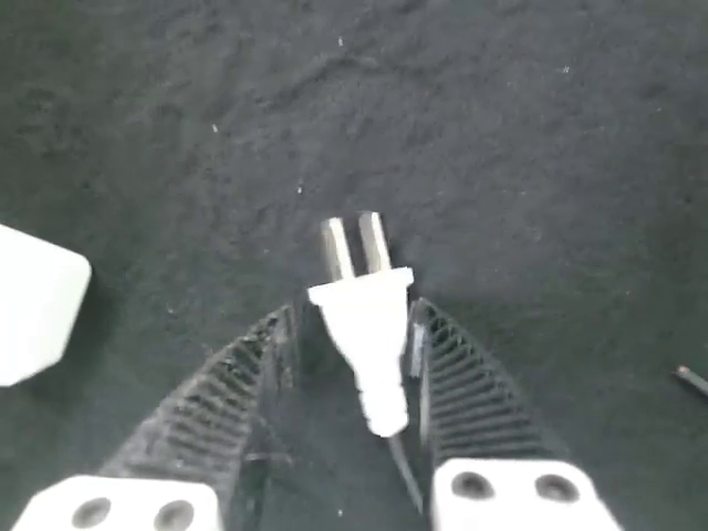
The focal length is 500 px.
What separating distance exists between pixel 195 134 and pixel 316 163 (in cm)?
3.1

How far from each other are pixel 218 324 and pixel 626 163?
0.113 meters

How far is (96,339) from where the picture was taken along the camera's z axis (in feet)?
0.423

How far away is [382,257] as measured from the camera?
0.410 feet

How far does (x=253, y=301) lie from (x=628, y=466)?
0.109 meters

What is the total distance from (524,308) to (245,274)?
0.073m

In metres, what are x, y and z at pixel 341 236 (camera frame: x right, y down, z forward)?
(-0.002, -0.006, 0.126)

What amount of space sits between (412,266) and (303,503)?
0.069 meters

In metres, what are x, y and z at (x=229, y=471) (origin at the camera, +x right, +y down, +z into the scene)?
(-0.019, 0.034, 0.080)

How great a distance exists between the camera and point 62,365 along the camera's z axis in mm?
129

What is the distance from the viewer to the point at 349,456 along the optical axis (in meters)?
0.132

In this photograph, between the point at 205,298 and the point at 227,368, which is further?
the point at 205,298

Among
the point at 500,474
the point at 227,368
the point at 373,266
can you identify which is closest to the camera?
the point at 500,474

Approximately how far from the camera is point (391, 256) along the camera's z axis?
0.129 meters

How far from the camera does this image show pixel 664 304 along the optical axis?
0.133 meters

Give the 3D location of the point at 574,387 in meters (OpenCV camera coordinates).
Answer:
(0.060, 0.034, 0.133)

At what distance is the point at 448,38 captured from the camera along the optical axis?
0.413ft

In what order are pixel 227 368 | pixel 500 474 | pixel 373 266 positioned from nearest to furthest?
pixel 500 474, pixel 227 368, pixel 373 266

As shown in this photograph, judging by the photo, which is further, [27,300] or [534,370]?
[534,370]

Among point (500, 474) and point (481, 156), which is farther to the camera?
point (481, 156)

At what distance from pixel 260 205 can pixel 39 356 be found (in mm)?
61

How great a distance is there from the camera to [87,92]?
12.4cm

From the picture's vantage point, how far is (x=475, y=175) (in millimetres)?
129
